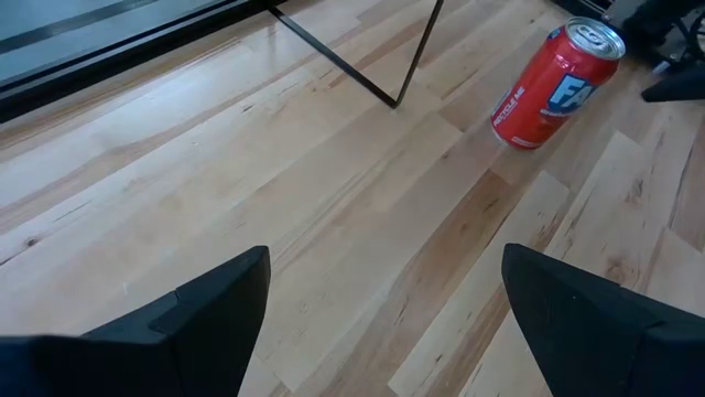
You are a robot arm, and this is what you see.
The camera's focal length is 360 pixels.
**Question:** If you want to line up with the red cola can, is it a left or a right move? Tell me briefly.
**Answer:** Right.

